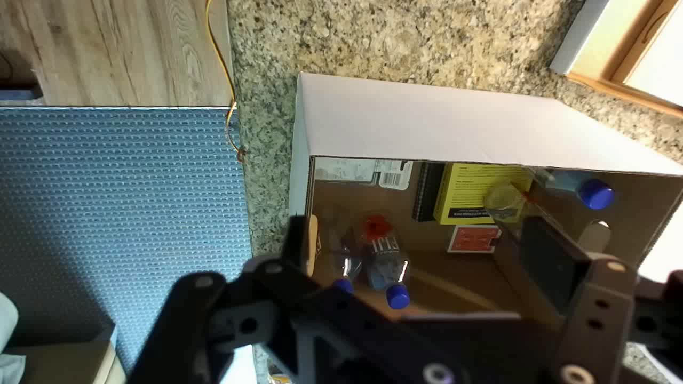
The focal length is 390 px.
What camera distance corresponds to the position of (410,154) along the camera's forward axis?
33.5 centimetres

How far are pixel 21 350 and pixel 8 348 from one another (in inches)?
3.55

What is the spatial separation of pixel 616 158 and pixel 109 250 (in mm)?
1818

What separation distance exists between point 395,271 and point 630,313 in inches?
18.87

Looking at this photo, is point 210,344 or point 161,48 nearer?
point 210,344

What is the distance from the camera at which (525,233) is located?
0.157 meters

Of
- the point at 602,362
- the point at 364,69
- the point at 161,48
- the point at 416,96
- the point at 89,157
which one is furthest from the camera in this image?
the point at 89,157

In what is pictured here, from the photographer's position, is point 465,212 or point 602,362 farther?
point 465,212

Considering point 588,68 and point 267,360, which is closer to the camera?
point 588,68

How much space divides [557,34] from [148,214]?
1.547 meters

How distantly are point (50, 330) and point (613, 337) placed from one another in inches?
93.14

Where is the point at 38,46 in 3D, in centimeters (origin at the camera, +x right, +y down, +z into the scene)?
(-94.8, -45.4, 121.6)

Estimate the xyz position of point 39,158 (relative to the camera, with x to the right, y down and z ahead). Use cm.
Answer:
(-109.8, -12.3, 141.1)

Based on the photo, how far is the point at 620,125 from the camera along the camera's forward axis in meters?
0.650

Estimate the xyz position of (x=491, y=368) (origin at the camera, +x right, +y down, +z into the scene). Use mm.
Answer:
(30, 36, 81)

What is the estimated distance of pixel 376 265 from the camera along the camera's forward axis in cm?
58.0

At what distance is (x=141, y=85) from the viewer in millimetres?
1323

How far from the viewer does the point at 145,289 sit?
1807 mm

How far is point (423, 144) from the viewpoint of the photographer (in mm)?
359

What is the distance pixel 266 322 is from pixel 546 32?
593mm

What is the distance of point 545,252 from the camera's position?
5.56 inches

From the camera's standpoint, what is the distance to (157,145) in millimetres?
1446

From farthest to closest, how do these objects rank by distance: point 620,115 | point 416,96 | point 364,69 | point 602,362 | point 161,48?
1. point 161,48
2. point 620,115
3. point 364,69
4. point 416,96
5. point 602,362
